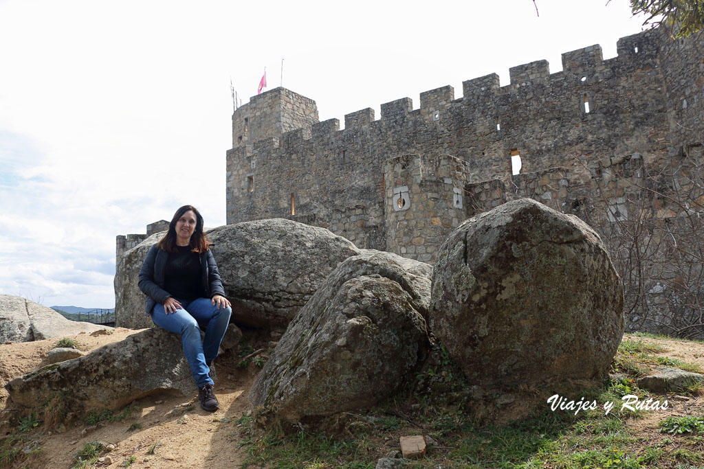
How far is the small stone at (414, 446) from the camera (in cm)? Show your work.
Opposite edges: (400, 446), (426, 446)
Real span ≈ 15.9 cm
Span in pixels = 426 − 400 = 26 px
Focal length ≈ 510 px
Distance from the camera = focal length × real span / span in pixels = 510 × 15.9 / 26 = 311.9 cm
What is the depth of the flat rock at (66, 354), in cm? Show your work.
Opposite edges: (45, 359), (82, 352)
Real span ≈ 38.9 cm
Span in pixels = √((82 − 45)² + (359 − 352)²) = 38 px
Distance from the camera = focal length × real span / span in pixels = 510 × 38.9 / 38 = 522.1 cm
